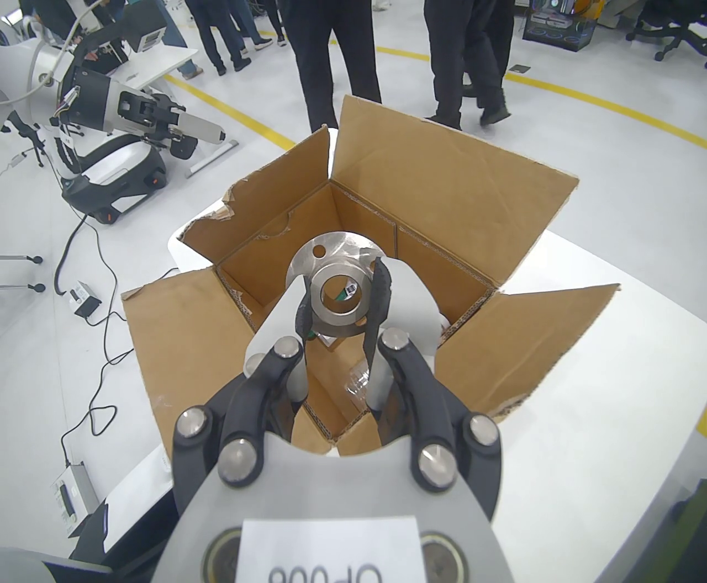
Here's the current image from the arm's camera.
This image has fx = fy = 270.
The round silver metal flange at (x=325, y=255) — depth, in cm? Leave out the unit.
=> 13.3
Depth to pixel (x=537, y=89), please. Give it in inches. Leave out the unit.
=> 68.9
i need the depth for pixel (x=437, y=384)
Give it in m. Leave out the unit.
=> 0.075
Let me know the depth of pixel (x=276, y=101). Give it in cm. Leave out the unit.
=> 231.0
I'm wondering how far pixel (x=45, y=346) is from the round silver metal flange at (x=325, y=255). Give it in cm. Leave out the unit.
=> 211.5
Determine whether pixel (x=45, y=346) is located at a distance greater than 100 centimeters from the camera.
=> yes
